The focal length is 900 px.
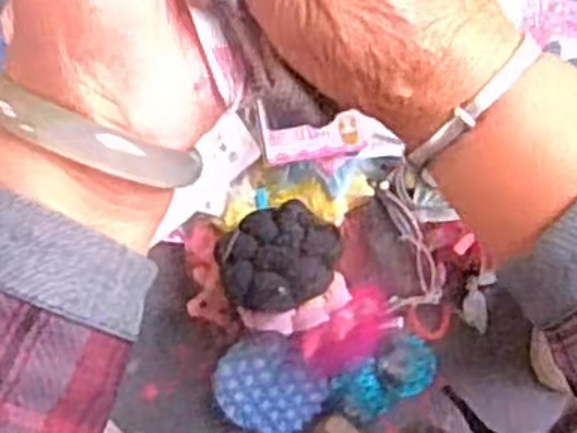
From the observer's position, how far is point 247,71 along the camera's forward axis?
1.009ft

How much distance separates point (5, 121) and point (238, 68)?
7.5 centimetres

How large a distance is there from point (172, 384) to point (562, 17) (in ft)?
1.51

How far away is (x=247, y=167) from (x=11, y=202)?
0.50 meters

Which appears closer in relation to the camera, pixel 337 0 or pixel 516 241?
pixel 337 0

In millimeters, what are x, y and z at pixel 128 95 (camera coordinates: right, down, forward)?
(-49, -37, 289)

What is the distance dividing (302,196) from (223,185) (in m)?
0.07

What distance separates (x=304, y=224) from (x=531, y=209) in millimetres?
460

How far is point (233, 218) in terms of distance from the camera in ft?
2.56

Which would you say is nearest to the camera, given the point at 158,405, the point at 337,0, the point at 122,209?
the point at 337,0

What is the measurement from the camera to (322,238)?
746 millimetres

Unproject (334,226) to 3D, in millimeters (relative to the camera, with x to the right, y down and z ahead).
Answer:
(39, 9, 756)

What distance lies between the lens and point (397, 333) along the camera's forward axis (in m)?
0.80

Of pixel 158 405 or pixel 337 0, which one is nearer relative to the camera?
pixel 337 0

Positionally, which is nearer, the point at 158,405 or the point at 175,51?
the point at 175,51

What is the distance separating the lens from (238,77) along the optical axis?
30.8 centimetres

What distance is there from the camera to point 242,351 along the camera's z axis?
801 millimetres

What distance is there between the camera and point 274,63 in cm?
30.3

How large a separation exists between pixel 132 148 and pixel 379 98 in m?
0.08

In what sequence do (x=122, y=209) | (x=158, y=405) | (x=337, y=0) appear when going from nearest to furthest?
(x=337, y=0), (x=122, y=209), (x=158, y=405)

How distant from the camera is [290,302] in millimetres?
737

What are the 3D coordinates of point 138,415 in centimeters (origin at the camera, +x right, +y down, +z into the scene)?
(-13.3, 17.9, 80.9)

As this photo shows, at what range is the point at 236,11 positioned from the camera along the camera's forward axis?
298 mm
